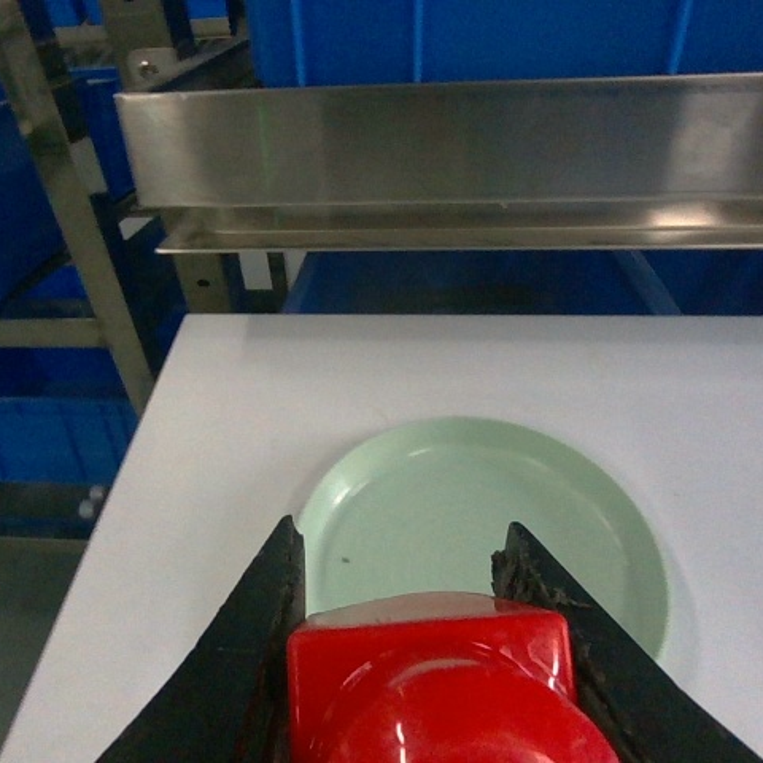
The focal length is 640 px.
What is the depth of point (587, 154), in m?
0.360
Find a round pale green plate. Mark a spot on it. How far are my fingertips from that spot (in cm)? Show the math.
Where the fingertips would meet: pixel (398, 543), depth ~ 10.1 cm
Round pale green plate: pixel (410, 515), depth ~ 35.4 cm
Ahead = object depth - fingertip depth = 35.4 - 10.1 = 25.3 cm
Right of the fingertips ~ 2.9 cm
Down from the fingertips ~ 4.2 cm
Total distance = sqrt(ahead**2 + right**2 + down**2) = sqrt(25.3**2 + 2.9**2 + 4.2**2) = 25.8 cm
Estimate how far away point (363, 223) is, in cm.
41.4
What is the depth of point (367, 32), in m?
0.340
